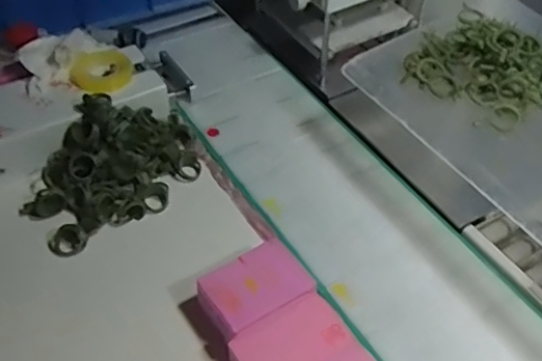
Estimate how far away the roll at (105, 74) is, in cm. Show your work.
Edge pixels: (69, 71), (134, 71)
Actual size ≈ 5.7 cm
Size in pixels = 134 − 69 = 65 px
Focal length ≈ 620 px
Depth = focal length × actual size ÷ size in pixels = 620 × 5.7 ÷ 65 = 54.4 cm
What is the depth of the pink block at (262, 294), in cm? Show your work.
Edge pixels: (207, 313), (298, 260)
Actual size ≈ 7.1 cm
Size in pixels = √((298 − 207)² + (313 − 260)²) = 105 px
Depth = focal length × actual size ÷ size in pixels = 620 × 7.1 ÷ 105 = 41.9 cm
